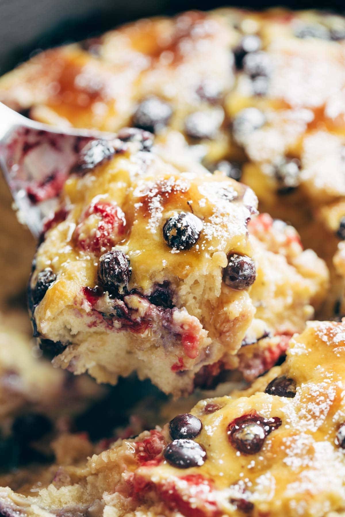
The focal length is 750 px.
the raspberry seen at column 100, row 227 - width: 17 mm
the custard-soaked bread seen at column 164, row 271 grip opening: 87 mm
width (the blueberry seen at column 251, row 432): 11 mm
the blueberry seen at column 251, row 432 depth estimate: 203 mm
